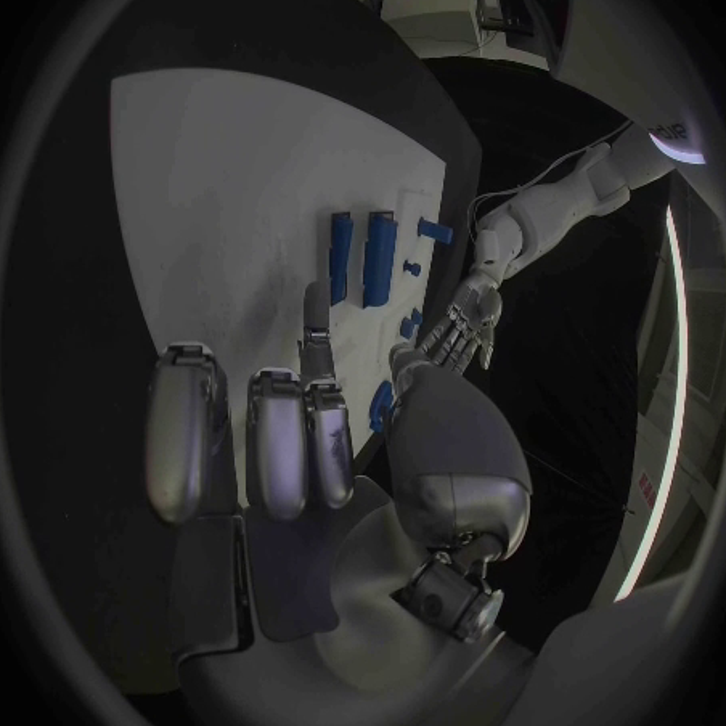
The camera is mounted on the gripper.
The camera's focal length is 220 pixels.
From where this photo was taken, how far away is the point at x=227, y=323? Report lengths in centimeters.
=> 10.7 centimeters
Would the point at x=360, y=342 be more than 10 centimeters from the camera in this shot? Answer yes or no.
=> yes
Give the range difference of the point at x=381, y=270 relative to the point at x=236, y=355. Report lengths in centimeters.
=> 5.2 centimeters
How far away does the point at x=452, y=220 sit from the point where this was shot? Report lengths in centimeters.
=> 39.3 centimeters
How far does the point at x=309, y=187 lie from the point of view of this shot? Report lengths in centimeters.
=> 11.7 centimeters
